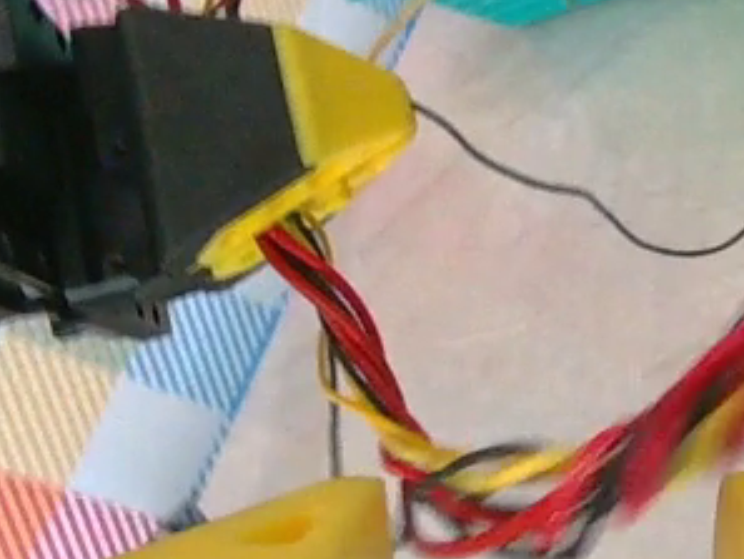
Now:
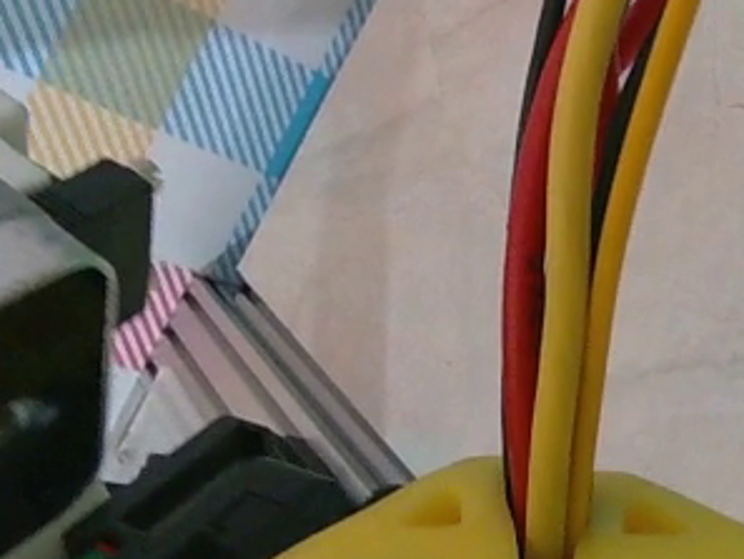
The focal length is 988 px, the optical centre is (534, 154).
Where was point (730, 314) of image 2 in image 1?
[588, 408]
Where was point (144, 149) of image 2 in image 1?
[106, 393]
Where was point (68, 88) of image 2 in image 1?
[33, 337]
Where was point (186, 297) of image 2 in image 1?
[150, 547]
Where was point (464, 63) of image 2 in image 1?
[384, 261]
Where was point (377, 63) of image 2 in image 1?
hidden
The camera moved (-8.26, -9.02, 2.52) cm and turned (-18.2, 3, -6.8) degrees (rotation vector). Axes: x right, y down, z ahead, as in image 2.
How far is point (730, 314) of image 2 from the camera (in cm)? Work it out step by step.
In image 1: (588, 408)
Lens distortion: small
With the camera's turn undone = (588, 408) rotated by (18.2, -3, 6.8) degrees = (524, 91)
Parallax in y = 91 − 314 = -223 px
Pixels from centre = 91 − 154 = -63 px
Depth = (focal length × move down − pixels from centre × move ahead) ÷ parallax = (988 × (-9.02) − (-63) × 2.52) ÷ (-223) = (-8911.76 − (-158.76)) ÷ (-223) = -8753 ÷ (-223) = 39.3 cm
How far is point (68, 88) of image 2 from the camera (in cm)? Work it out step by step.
In image 1: (33, 337)
Lens distortion: small
With the camera's turn undone = (33, 337) rotated by (18.2, -3, 6.8) degrees = (-35, -44)
Parallax in y = -44 − 88 = -132 px
Pixels from centre = -44 − 154 = -198 px
Depth = (focal length × move down − pixels from centre × move ahead) ÷ parallax = (988 × (-9.02) − (-198) × 2.52) ÷ (-132) = (-8911.76 − (-498.96)) ÷ (-132) = -8412.8 ÷ (-132) = 63.7 cm
